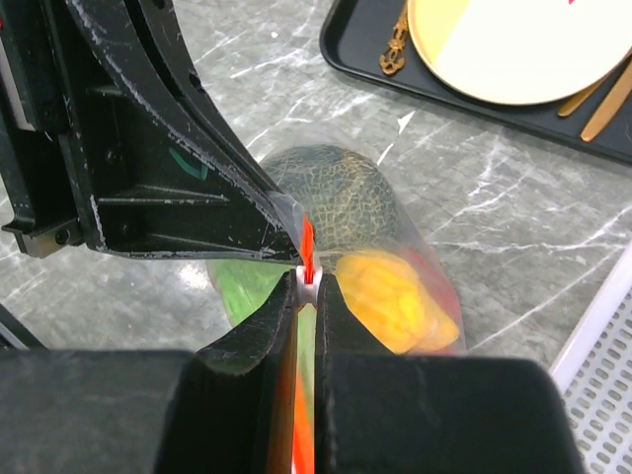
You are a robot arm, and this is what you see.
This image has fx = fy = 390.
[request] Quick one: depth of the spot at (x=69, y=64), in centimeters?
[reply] approximately 12.3 cm
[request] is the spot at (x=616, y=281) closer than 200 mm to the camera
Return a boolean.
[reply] false
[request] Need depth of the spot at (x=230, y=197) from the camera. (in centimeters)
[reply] approximately 14.7 cm
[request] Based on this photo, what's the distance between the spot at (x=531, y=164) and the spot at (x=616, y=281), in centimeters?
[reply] approximately 12.3 cm
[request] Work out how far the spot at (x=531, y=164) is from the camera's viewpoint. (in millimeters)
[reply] approximately 356 mm
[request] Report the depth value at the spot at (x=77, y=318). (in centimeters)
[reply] approximately 42.6 cm
